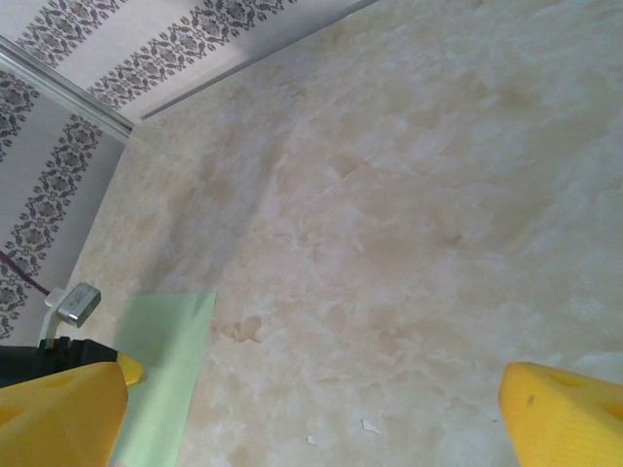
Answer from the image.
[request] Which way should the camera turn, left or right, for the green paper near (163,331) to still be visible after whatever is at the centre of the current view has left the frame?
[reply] left
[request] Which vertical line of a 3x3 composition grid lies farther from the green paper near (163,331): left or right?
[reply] right
